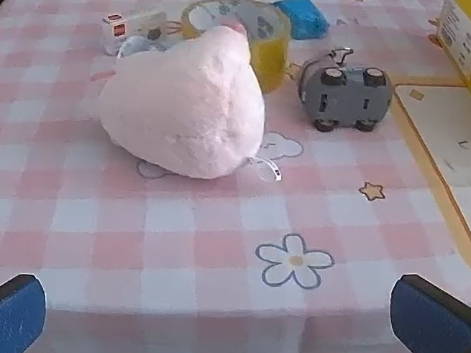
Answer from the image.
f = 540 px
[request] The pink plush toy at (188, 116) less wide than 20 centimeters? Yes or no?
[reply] yes
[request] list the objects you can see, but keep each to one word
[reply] plush, tape, car, box, packet, tablecloth, gripper
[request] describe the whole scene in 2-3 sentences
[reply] The camera looks down at a table covered with a pink and white checked cloth printed with flowers, stars and clouds. A pale pink plush is in the middle, with a small white and red box, a roll of yellow tape and a blue item behind it, and a grey toy vehicle with its wheels showing to the right. Two blue-padded gripper fingertips show at the bottom corners.
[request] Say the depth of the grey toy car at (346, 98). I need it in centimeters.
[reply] 35.4 centimeters or so.
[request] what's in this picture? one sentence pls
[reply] A pale pink plush toy sits on a checked tablecloth with a roll of yellow tape, a grey toy car and a few other small items around it.
